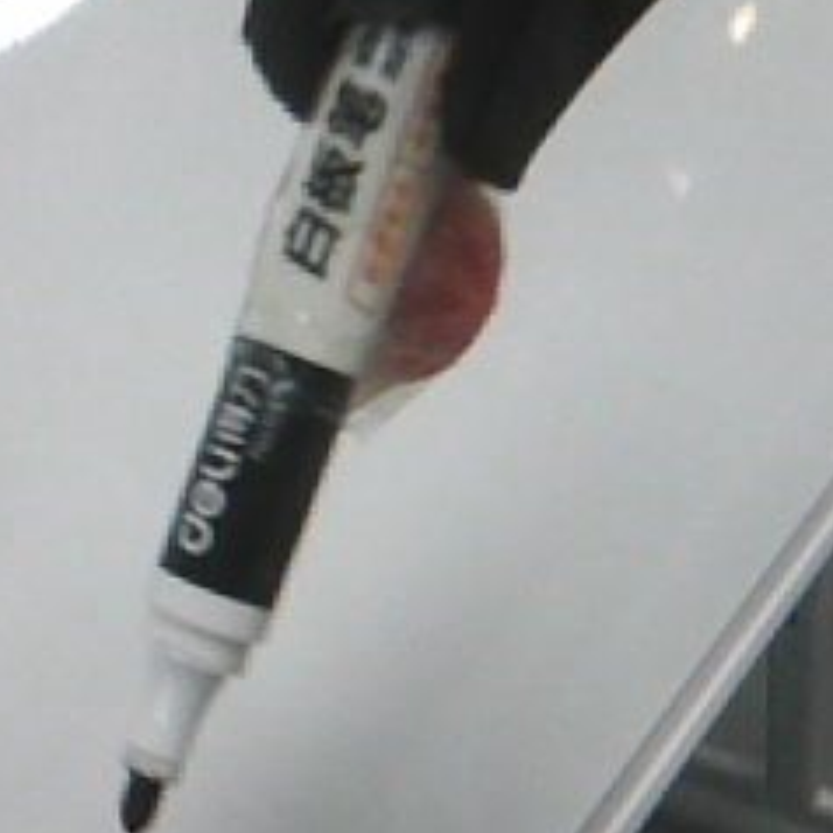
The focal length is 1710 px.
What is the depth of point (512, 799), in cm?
52.5
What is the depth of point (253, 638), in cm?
18.8
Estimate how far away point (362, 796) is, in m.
0.485
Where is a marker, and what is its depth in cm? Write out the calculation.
Location: (355, 194)
Endpoints: (215, 405), (329, 450)
Size in the image = √((329 − 215)² + (450 − 405)²) = 123 px
Real size ≈ 1.3 cm
Depth = focal length × real size / size in the image = 1710 × 1.3 / 123 = 18.1 cm
